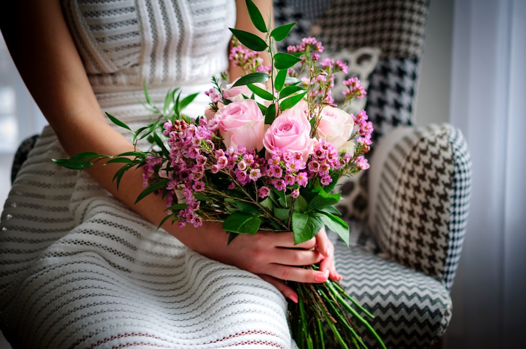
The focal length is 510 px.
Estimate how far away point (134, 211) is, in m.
0.85
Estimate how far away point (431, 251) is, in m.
0.95
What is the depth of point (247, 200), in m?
0.69
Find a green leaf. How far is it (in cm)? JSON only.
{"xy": [73, 164], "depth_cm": 67.4}
